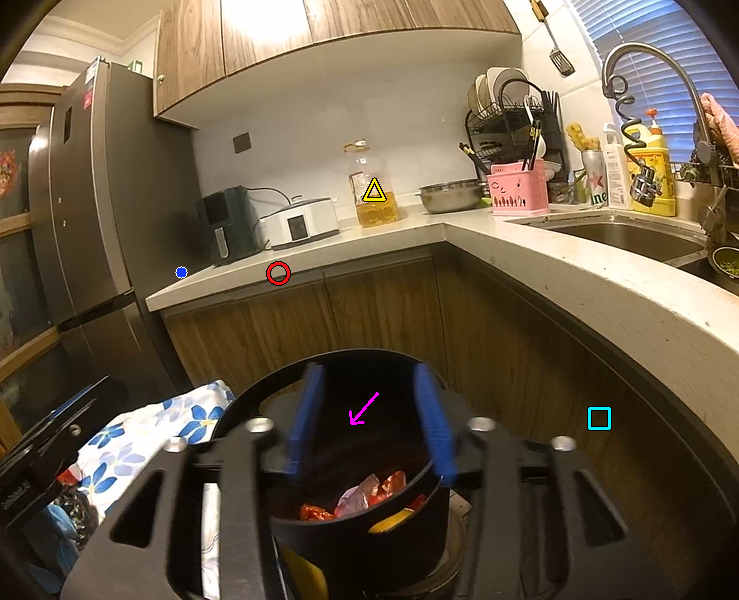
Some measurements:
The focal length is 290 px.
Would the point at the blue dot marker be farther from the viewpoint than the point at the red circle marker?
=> Yes.
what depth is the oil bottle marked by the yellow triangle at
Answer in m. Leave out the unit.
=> 0.993
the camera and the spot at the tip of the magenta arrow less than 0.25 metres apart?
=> No.
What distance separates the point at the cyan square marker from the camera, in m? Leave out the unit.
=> 0.200
